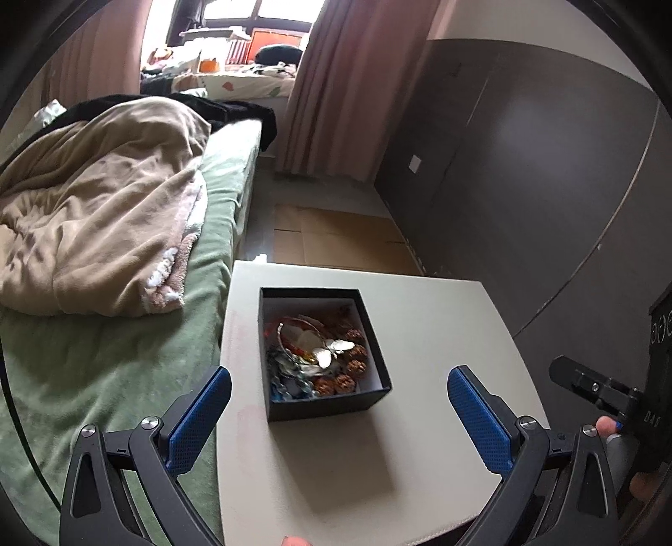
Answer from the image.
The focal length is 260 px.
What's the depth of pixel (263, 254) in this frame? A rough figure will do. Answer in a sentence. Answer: The depth is 1000 mm.
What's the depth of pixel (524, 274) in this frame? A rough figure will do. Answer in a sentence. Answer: The depth is 653 mm.
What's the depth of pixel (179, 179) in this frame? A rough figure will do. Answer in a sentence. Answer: The depth is 364 mm.
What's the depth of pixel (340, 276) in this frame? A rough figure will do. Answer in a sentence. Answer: The depth is 365 mm.
